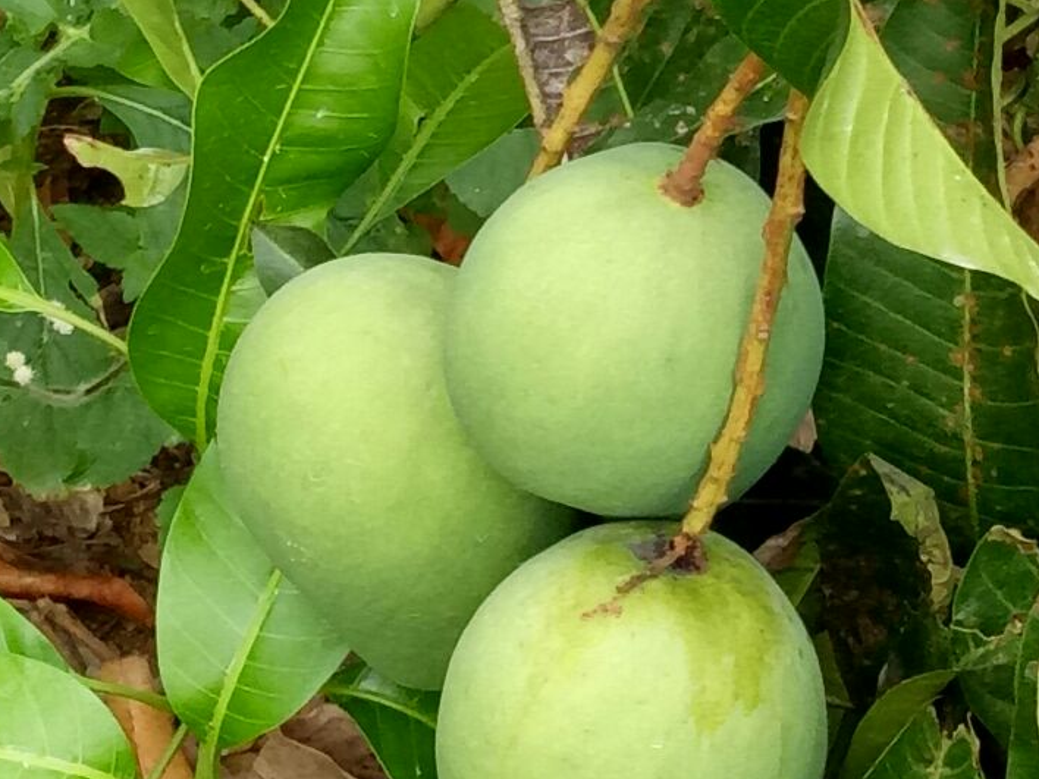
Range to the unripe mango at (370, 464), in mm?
roughly 540 millimetres

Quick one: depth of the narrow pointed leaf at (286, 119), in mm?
roughly 612 millimetres

